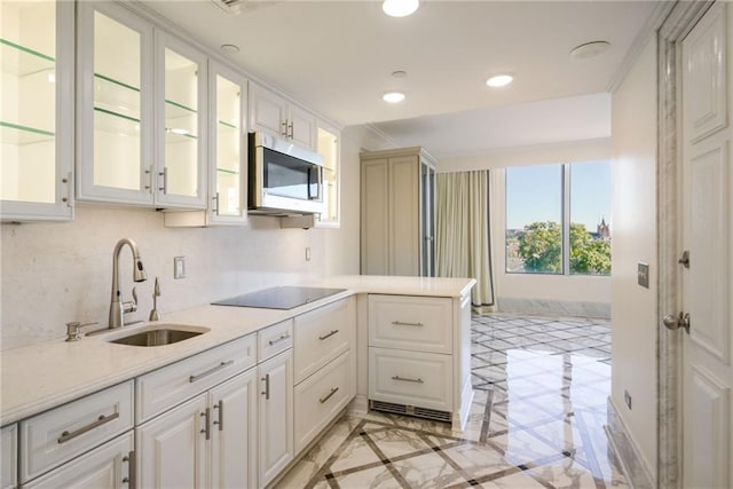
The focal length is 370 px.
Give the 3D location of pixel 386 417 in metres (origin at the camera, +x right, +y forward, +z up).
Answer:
(0.14, 2.61, -1.21)

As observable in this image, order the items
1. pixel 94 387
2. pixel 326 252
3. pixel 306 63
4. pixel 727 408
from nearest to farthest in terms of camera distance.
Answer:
pixel 94 387 < pixel 727 408 < pixel 306 63 < pixel 326 252

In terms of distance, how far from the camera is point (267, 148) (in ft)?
7.11

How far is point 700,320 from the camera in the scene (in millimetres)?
1402

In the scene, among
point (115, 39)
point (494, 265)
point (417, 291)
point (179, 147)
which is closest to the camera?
point (115, 39)

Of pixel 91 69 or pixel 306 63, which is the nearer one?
pixel 91 69

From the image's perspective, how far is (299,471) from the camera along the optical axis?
1999mm

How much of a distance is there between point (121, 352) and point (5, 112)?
85 cm

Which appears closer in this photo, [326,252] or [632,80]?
[632,80]

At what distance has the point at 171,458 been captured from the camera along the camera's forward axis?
1.26 m

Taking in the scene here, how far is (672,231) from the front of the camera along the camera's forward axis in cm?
162

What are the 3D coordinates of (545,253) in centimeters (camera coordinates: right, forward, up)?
(294, 611, -15)

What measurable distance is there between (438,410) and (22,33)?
273cm

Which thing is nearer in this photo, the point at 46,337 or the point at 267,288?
the point at 46,337

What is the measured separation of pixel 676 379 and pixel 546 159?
177 inches

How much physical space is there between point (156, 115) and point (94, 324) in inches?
36.6

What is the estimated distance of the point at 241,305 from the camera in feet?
6.88

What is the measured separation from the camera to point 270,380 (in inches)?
69.1

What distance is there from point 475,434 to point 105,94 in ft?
8.66

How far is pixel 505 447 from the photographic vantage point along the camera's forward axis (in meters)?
2.22

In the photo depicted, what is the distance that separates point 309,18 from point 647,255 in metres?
1.96

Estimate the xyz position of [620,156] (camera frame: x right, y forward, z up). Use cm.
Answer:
(158, 233, 55)

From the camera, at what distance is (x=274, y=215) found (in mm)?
2766
